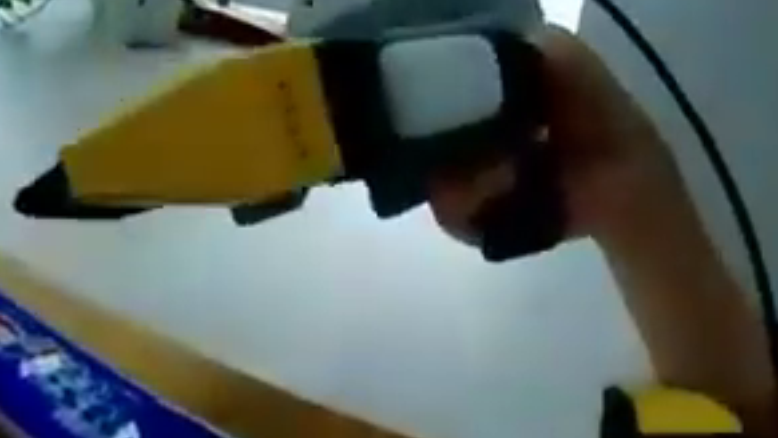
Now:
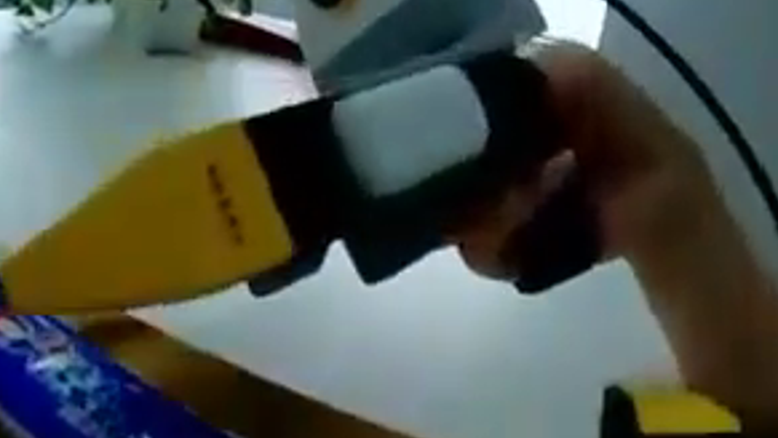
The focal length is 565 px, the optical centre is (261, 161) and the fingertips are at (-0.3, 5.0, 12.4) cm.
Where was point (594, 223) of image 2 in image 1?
[561, 206]
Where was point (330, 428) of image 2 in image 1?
[305, 421]
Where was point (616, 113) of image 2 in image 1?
[595, 98]
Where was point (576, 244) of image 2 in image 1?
[539, 228]
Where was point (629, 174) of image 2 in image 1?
[598, 160]
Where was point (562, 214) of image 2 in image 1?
[532, 193]
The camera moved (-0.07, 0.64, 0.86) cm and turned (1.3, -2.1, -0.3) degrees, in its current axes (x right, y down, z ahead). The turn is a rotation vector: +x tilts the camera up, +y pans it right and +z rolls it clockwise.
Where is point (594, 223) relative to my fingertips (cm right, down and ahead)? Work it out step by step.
In image 1: (561, 206)
Lens distortion: too large to triangulate
Depth ~ 15.2 cm
Right of the camera ~ 10.3 cm
Down from the camera ~ 1.9 cm
From the fingertips = (right, down, depth) - fingertips = (10.3, 1.9, 15.2) - (-0.3, 5.0, 12.4) = (10.6, -3.1, 2.8) cm
Between the fingers? no
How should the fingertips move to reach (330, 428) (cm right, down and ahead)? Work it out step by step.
In image 1: (305, 421)
Lens distortion: too large to triangulate
Depth ~ 13.7 cm
Right of the camera ~ 1.8 cm
Down from the camera ~ 7.1 cm
From the fingertips = (right, down, depth) - fingertips = (1.8, 7.1, 13.7) - (-0.3, 5.0, 12.4) = (2.1, 2.1, 1.3) cm
Between the fingers? no
